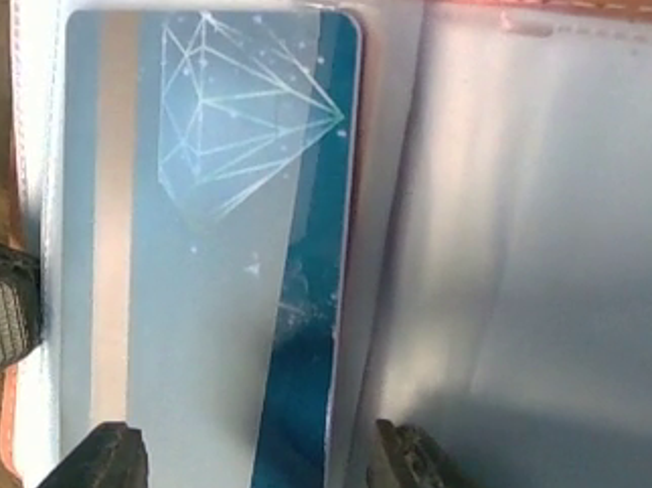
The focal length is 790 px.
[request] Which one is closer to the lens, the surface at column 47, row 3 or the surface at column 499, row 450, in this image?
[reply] The surface at column 499, row 450.
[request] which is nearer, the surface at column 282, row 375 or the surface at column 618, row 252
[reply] The surface at column 618, row 252.
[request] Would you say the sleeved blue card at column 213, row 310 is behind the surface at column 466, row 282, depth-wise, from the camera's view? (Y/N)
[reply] Y.
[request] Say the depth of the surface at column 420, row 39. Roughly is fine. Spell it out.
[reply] Three inches.
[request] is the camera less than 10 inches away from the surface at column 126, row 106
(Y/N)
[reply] Y.
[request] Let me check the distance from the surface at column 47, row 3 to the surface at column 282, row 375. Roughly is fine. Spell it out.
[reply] Three inches.
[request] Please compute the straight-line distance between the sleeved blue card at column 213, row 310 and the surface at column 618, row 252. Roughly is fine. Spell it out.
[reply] Two inches.
